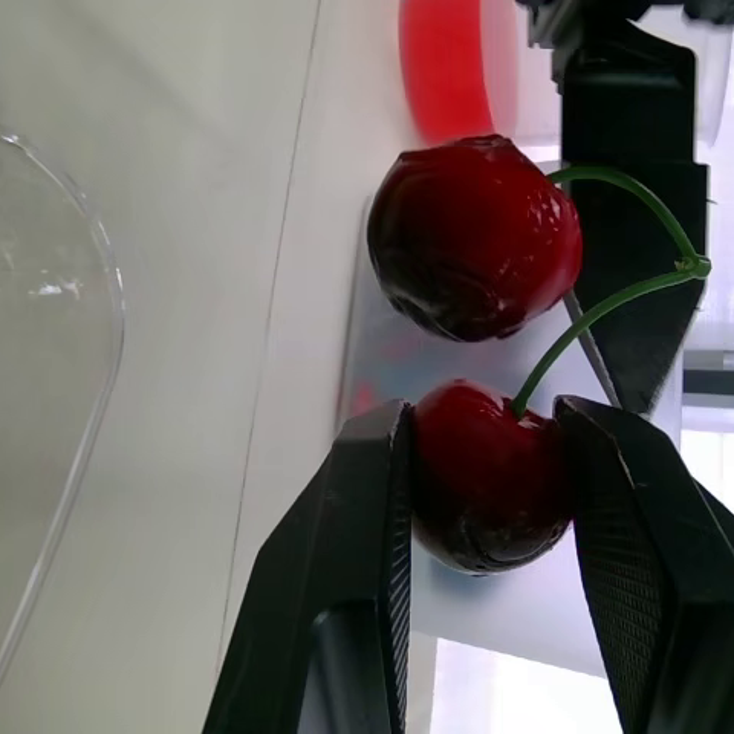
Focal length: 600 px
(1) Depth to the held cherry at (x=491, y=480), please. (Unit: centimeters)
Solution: That's 8.7 centimeters.
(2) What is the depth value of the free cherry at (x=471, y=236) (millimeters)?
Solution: The camera is 88 millimeters from the free cherry at (x=471, y=236).
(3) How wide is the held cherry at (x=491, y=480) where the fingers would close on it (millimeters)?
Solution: I'd put it at 22 millimeters.
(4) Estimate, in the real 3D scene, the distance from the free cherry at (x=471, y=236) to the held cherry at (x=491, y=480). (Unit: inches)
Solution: About 1.4 inches, straight-line.
